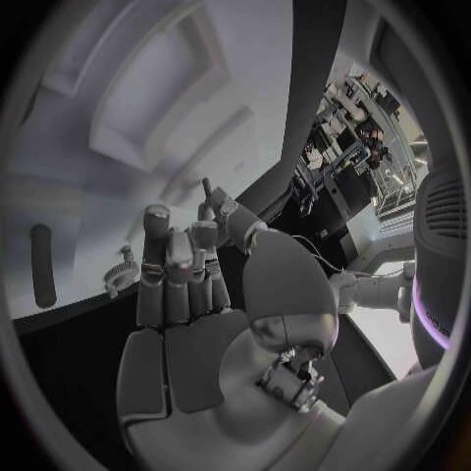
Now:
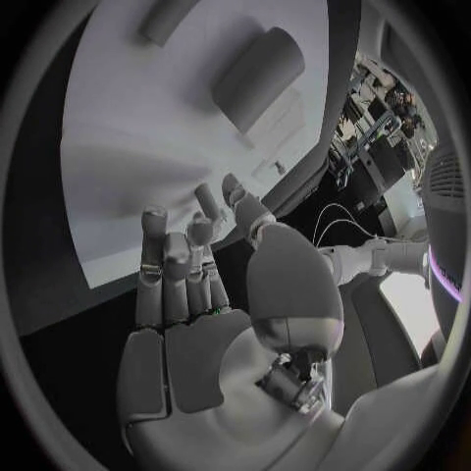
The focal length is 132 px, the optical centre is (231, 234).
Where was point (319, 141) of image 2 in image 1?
[279, 161]
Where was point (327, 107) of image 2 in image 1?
[293, 104]
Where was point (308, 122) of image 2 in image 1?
[260, 116]
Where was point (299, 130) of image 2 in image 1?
[243, 127]
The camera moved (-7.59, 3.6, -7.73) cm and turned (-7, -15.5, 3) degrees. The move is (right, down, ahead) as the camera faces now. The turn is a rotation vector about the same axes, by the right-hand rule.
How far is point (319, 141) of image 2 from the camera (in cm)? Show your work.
Same point in image 1: (279, 161)
Lens distortion: too large to triangulate
Depth by eye ≈ 27.7 cm
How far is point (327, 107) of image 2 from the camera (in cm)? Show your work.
Same point in image 1: (293, 104)
Lens distortion: too large to triangulate
Depth by eye ≈ 16.2 cm
